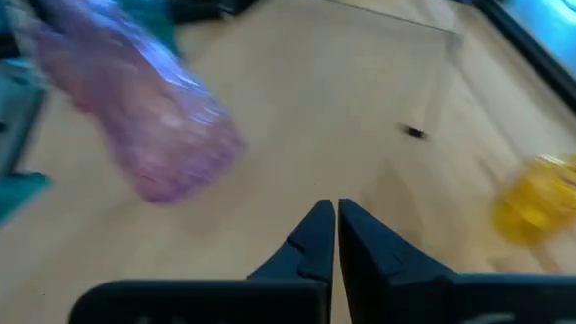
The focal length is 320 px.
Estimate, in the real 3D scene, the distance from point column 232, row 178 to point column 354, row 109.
10.3 centimeters
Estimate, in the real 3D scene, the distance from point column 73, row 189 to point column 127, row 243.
7.0 centimeters
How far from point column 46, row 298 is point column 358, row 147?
21.2 centimeters
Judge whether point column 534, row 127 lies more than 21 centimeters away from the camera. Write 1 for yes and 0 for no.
1
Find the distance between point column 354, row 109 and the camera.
24.1 centimeters
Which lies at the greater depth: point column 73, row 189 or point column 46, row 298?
point column 73, row 189
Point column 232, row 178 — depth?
22.3 centimeters
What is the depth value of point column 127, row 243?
20.7 centimeters
